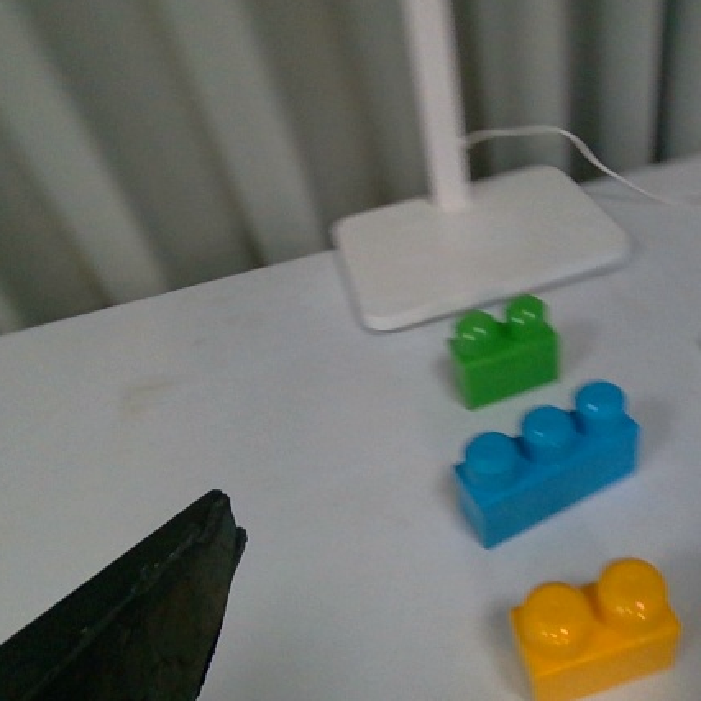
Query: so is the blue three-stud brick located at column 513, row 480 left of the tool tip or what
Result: no
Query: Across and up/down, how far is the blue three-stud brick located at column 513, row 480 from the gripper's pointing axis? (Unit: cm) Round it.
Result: right 3 cm, then down 13 cm
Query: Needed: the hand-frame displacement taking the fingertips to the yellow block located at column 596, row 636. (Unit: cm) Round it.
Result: right 5 cm, then down 14 cm, then forward 9 cm
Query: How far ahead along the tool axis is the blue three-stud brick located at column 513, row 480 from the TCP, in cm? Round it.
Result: 17 cm
